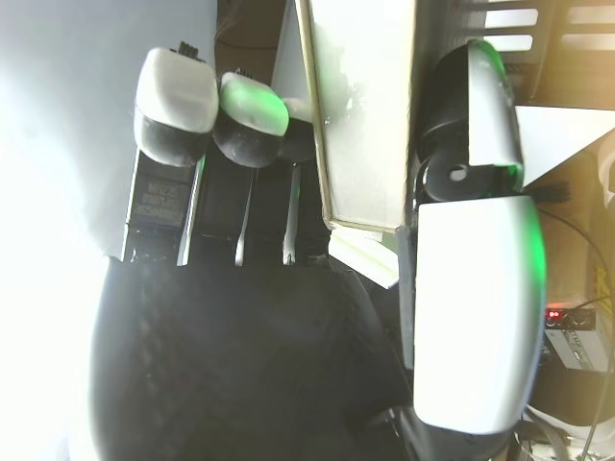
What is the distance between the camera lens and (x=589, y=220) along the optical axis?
738mm

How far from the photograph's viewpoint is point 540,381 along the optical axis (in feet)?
2.767

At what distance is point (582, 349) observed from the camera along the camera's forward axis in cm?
68.1

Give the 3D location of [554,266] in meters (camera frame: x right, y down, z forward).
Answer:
(0.547, 0.030, 0.725)

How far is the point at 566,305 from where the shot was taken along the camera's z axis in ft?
2.192

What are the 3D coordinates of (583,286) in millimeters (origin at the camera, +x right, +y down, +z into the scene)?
(564, 71, 661)

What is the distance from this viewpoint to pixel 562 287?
27.09 inches

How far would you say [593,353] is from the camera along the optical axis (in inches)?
26.63

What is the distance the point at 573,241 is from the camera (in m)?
0.729

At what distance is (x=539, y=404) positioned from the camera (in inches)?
35.31

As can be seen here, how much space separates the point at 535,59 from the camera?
0.308 metres

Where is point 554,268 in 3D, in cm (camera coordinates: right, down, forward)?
(54.5, 3.5, 72.2)
